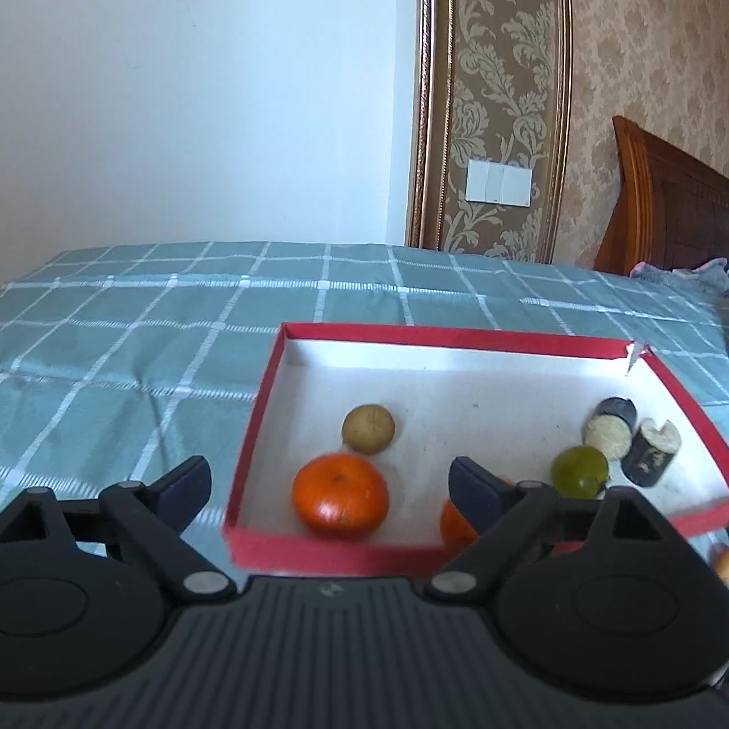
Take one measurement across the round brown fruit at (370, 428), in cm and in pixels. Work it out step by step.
True size: about 3.0 cm
Endpoints: (344, 420), (393, 436)
Size in the image = sqrt((393 - 344)^2 + (436 - 420)^2) = 52 px
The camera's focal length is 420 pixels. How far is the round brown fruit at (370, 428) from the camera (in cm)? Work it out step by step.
Distance from the camera = focal length * true size / size in the image = 420 * 3.0 / 52 = 24.2 cm
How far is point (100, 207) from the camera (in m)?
0.74
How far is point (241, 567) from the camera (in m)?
0.17
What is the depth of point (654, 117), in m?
0.83
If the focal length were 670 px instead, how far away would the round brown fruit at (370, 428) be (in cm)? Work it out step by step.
Distance from the camera = focal length * true size / size in the image = 670 * 3.0 / 52 = 38.7 cm
